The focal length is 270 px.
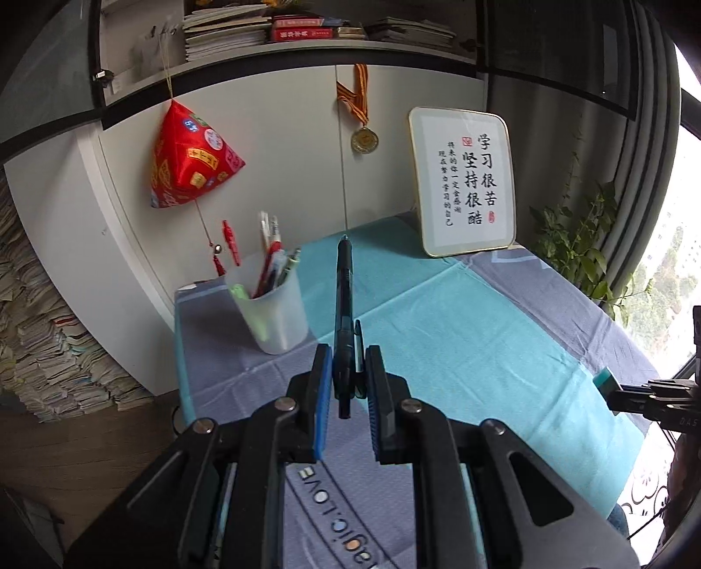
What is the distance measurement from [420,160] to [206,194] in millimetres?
433

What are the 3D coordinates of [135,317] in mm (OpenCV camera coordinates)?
(-525, 76, 492)

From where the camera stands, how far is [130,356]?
1.768 feet

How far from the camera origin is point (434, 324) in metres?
0.317

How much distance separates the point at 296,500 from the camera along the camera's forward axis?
17.5cm

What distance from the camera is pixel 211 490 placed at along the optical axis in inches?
1.94

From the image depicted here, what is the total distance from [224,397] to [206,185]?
0.349 m

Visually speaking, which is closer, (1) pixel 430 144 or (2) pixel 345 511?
(2) pixel 345 511

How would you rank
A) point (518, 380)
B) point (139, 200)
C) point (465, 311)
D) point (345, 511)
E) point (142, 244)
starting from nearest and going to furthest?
point (345, 511), point (518, 380), point (465, 311), point (139, 200), point (142, 244)

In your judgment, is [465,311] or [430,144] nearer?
[465,311]

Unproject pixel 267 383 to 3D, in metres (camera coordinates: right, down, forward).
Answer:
(-0.091, 0.105, 0.265)

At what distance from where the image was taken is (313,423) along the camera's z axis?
0.073 metres

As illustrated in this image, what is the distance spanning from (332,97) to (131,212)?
0.505m

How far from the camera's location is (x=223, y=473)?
0.061m

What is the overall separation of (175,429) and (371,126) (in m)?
1.081

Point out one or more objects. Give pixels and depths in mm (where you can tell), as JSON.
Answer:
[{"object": "dark blue pen", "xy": [344, 307]}, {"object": "red cloth ornament", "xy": [193, 162], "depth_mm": 324}, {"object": "framed calligraphy sign", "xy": [465, 182], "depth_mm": 378}, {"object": "translucent pen cup", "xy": [274, 313], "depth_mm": 255}, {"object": "medal", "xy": [364, 140], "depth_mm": 575}]

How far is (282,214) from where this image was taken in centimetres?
61.3

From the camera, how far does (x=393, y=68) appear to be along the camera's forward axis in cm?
48.9
